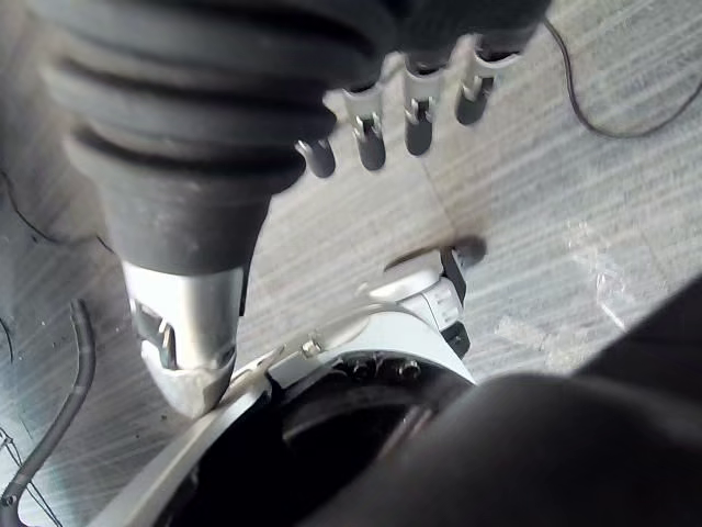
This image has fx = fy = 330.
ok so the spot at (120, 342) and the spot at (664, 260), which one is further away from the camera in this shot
the spot at (120, 342)

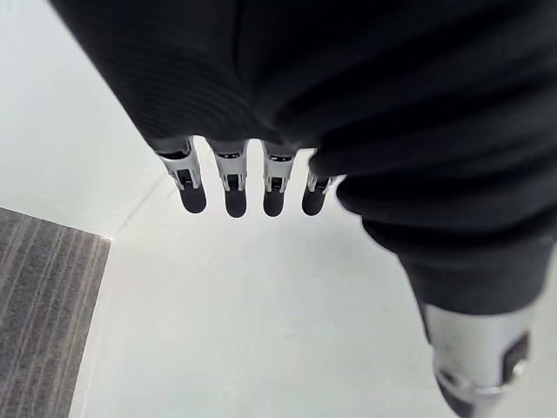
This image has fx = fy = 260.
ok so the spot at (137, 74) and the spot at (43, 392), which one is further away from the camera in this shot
the spot at (43, 392)

